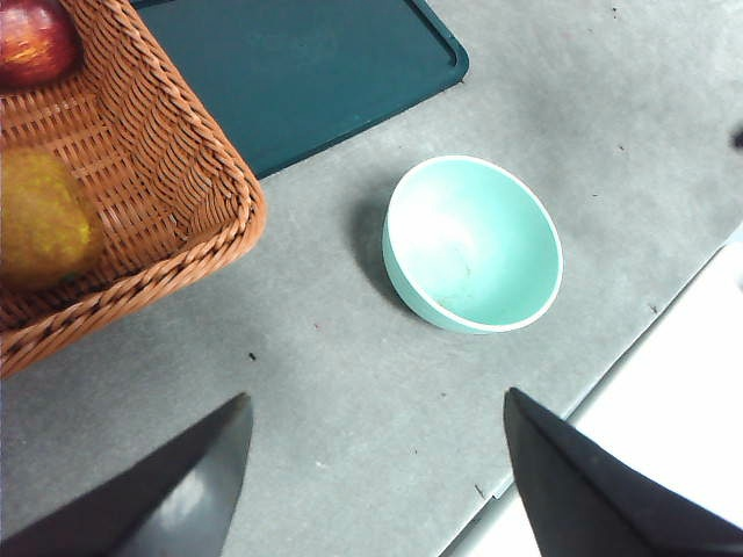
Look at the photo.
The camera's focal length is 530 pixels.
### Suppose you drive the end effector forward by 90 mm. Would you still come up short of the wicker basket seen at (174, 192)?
Yes

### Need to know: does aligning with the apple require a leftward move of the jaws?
Yes

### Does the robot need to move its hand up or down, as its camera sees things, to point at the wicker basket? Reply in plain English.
Up from the camera's view.

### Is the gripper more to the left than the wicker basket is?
No

